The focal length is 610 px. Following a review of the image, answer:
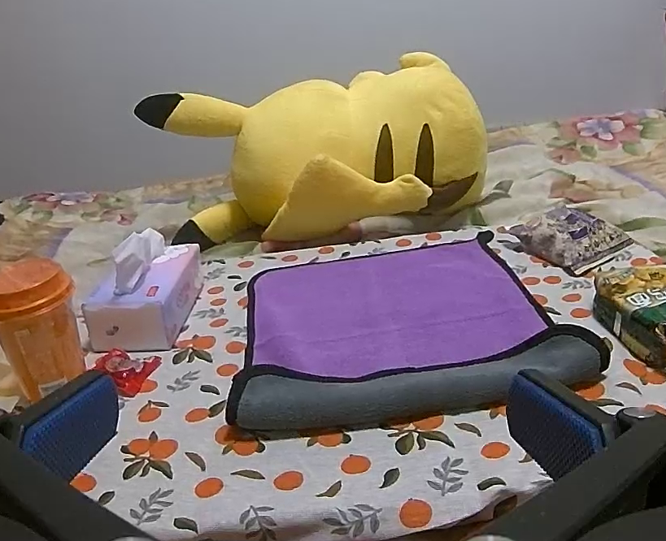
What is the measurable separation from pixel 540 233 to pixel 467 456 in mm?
371

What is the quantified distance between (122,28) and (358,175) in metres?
1.39

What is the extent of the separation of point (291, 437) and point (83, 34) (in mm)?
1795

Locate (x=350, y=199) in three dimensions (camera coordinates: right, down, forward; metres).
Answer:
(0.023, -0.096, 0.816)

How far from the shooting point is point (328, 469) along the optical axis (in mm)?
423

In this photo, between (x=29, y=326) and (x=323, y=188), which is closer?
(x=29, y=326)

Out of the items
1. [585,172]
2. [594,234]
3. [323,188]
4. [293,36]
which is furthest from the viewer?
[293,36]

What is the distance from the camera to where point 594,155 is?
1108 millimetres

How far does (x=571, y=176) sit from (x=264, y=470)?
32.09 inches

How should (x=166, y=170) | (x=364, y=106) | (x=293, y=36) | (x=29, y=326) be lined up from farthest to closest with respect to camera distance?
(x=166, y=170) > (x=293, y=36) > (x=364, y=106) > (x=29, y=326)

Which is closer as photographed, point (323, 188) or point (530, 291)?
point (530, 291)

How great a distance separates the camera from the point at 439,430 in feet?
1.47

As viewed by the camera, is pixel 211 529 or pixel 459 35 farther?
pixel 459 35

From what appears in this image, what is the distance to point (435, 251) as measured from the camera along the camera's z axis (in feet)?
2.47

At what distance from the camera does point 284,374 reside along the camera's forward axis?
19.54 inches

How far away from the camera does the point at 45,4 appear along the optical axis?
68.13 inches

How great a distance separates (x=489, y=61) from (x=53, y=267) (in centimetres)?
176.1

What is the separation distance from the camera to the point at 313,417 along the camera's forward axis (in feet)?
1.51

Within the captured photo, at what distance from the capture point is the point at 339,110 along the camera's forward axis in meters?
0.88

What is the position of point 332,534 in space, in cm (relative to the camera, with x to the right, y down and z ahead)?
(0.0, 17.4, 37.3)

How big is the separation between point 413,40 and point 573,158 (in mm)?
944

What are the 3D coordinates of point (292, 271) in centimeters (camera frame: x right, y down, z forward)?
(-5.0, 0.2, 75.3)

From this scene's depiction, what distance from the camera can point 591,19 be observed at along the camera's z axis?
1839mm
